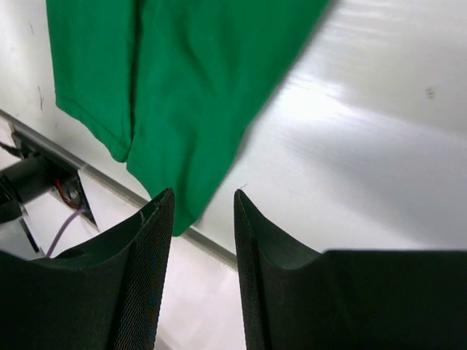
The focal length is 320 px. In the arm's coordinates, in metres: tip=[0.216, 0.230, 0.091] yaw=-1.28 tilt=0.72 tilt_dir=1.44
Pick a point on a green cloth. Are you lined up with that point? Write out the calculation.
Green cloth: at (171, 52)
Going straight down, the gripper lands at: (286, 128)
Gap right in the image ≈ -0.089 m
Gap up in the image ≈ 0.034 m
Image right, in the arm's axes = (cos(yaw), sin(yaw)) = (cos(-1.28), sin(-1.28)) = (0.287, -0.958)
Image up, in the arm's axes = (-sin(yaw), cos(yaw)) = (0.958, 0.287)
Move = gap right × image right + gap up × image up = -0.089 × (0.287, -0.958) + 0.034 × (0.958, 0.287) = (0.007, 0.095) m
New position = tip + move = (0.216, 0.230) + (0.007, 0.095) = (0.223, 0.325) m
Distance to move = √(0.007² + 0.095²) = 0.095 m
Lined up (within 0.02 m)? 0.095 ≥ 0.02, so no
